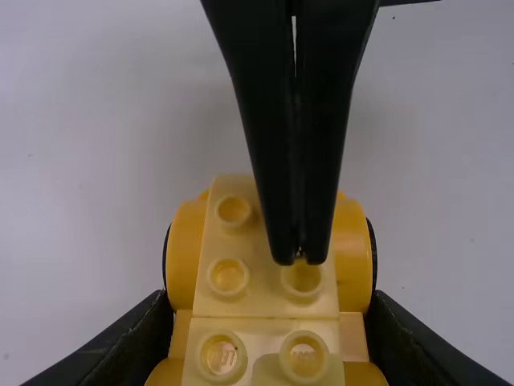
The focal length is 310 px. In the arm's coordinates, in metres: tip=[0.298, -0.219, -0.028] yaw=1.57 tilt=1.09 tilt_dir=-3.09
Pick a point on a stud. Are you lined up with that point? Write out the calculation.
Stud: pixel (304, 277)
Going straight down, the gripper lands at: (265, 309)
Gap right in the image ≈ 0.012 m
Gap up in the image ≈ -0.002 m
Image right, in the arm's axes = (cos(yaw), sin(yaw)) = (cos(1.57), sin(1.57)) = (0.001, 1.000)
Image up, in the arm's axes = (-sin(yaw), cos(yaw)) = (-1.000, 0.001)
Move = gap right × image right + gap up × image up = 0.012 × (0.001, 1.000) + (-0.002) × (-1.000, 0.001) = (0.002, 0.012) m
New position = tip + move = (0.298, -0.219) + (0.002, 0.012) = (0.300, -0.207) m
Length of the move = √(0.002² + 0.012²) = 0.012 m
Lined up (within 0.02 m)? 0.012 < 0.02, so yes
